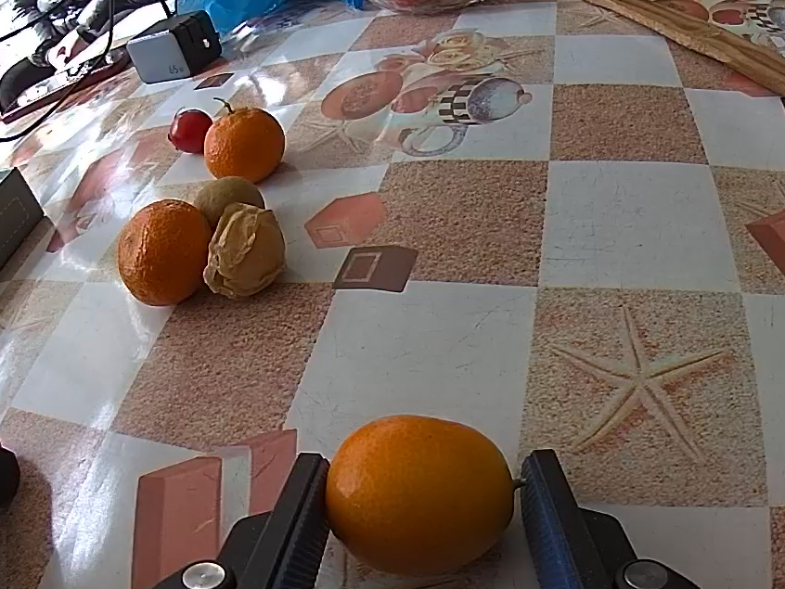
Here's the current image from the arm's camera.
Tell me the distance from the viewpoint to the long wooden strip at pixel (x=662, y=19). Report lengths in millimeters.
Approx. 266 mm.
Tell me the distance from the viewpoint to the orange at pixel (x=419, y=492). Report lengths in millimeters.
Approx. 100 mm.
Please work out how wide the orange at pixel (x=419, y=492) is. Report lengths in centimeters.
Approx. 3.6 cm.
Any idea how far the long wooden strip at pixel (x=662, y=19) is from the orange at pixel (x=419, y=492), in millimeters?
Approx. 288 mm.
